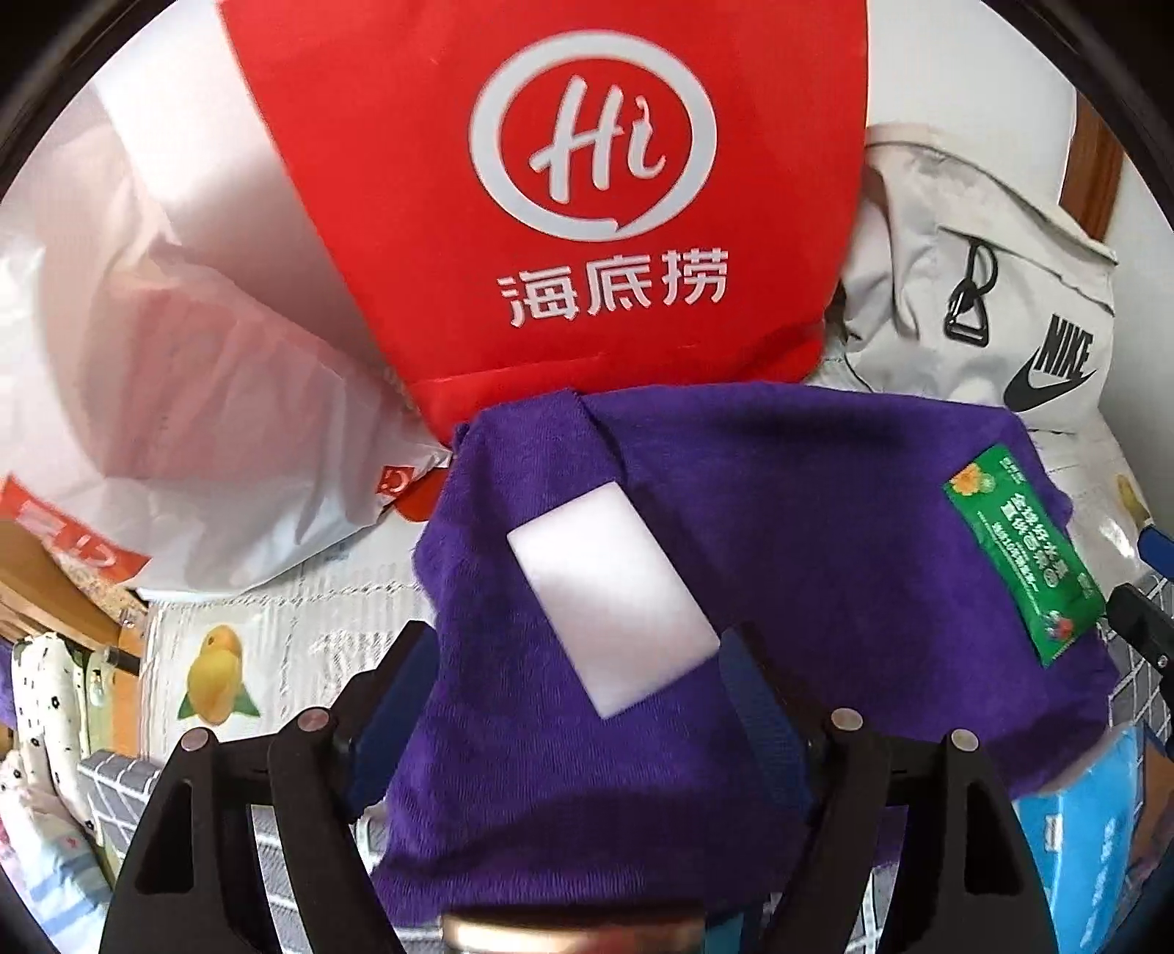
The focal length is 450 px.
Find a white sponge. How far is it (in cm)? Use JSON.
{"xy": [613, 605], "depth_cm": 15.7}
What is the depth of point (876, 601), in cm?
17.5
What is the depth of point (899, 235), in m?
0.16
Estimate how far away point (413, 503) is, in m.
0.24
